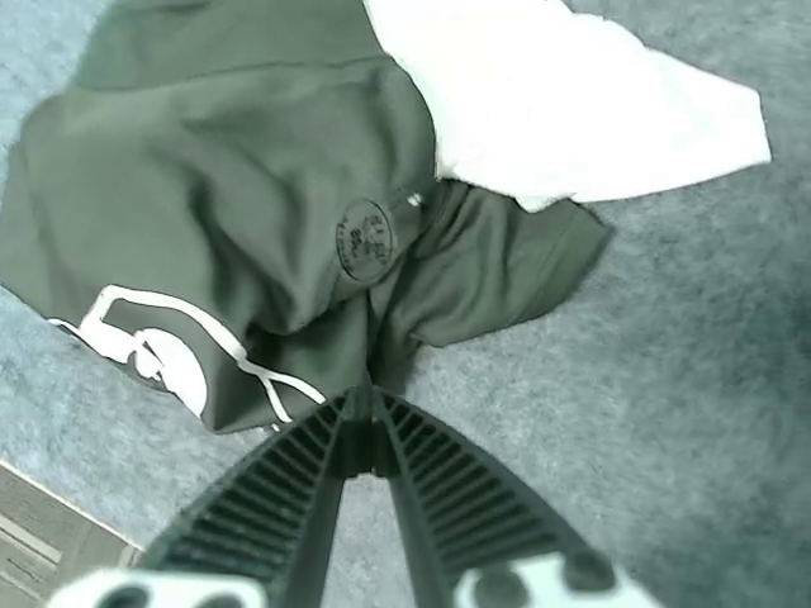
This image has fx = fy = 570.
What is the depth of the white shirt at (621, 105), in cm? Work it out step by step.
Physical span: about 14.0 cm
Edges: (428, 105), (759, 105)
Apparent span = 759 - 428 = 331 px
Distance from the camera = focal length * physical span / apparent span = 570 * 14.0 / 331 = 24.1 cm
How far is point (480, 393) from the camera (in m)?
0.26
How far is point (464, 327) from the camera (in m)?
0.25
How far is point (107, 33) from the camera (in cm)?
24.2
